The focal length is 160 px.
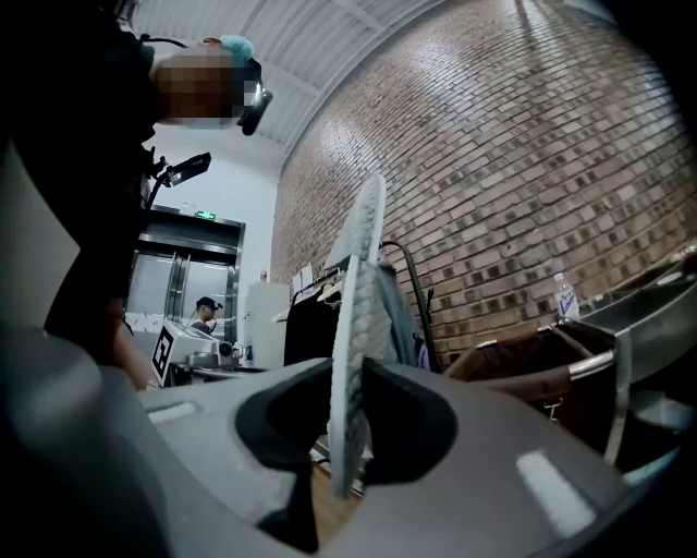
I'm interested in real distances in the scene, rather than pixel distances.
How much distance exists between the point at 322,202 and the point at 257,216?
79.79 inches

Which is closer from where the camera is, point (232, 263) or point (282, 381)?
point (282, 381)

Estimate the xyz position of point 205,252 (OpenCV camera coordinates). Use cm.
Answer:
(-244.1, -44.4, 223.9)

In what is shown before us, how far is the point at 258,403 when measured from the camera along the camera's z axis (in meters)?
0.052

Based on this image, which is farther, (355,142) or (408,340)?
(355,142)

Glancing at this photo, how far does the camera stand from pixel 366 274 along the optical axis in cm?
11.2

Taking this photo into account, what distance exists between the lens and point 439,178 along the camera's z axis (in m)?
0.714

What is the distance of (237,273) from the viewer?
2401 mm

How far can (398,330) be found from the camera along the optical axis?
0.490m

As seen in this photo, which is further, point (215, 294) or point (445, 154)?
point (215, 294)

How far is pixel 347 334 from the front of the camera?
100mm

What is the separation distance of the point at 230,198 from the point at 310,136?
6.252 ft

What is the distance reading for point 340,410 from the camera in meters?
0.084

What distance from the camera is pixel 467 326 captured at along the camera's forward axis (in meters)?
0.573

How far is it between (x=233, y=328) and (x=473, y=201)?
297.1 centimetres

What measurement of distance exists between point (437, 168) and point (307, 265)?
54.18 inches

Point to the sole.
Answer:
(352, 361)

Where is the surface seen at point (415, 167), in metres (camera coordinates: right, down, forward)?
(0.383, -0.654, 0.824)
